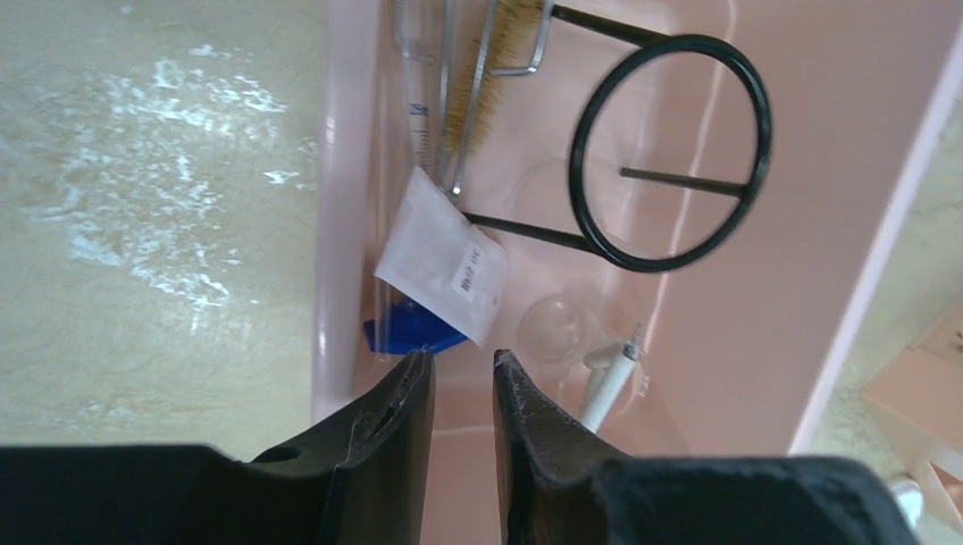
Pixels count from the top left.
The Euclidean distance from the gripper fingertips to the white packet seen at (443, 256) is 99 millimetres.
